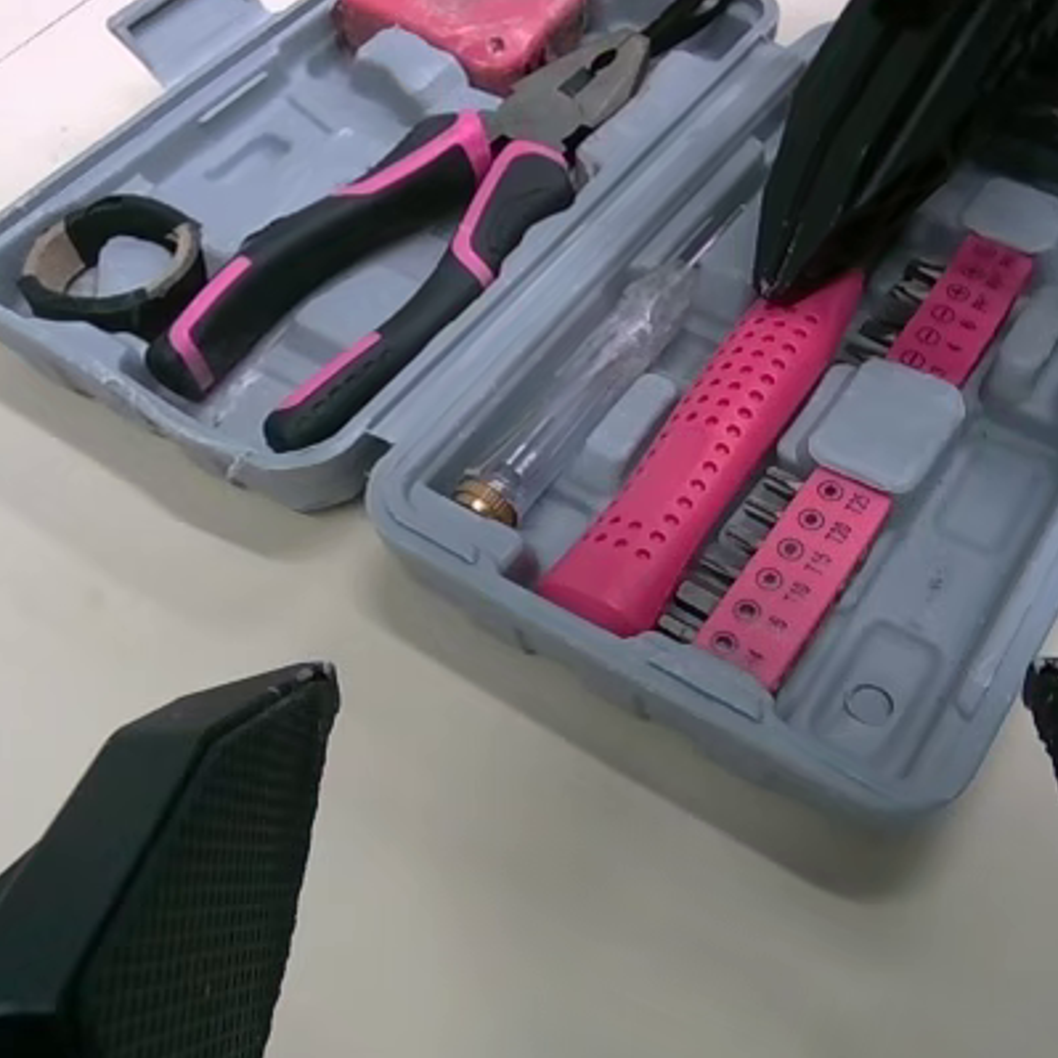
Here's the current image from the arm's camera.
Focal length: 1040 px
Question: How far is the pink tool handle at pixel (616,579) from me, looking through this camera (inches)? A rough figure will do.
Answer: 7 in

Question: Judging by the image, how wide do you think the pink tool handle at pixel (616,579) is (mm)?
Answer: 19 mm

